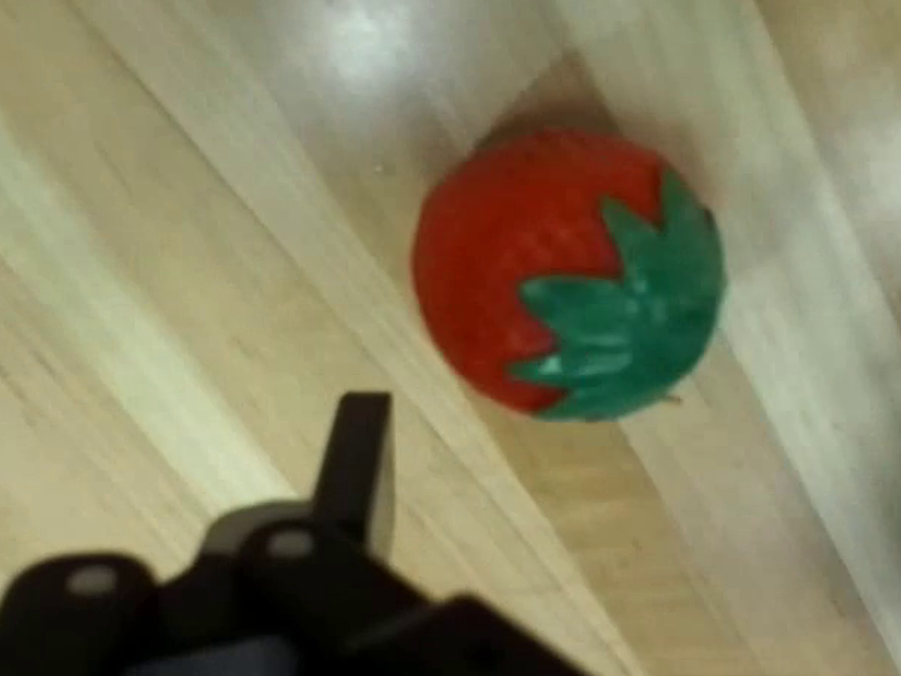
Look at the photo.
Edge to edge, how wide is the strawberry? 4.6 centimetres.
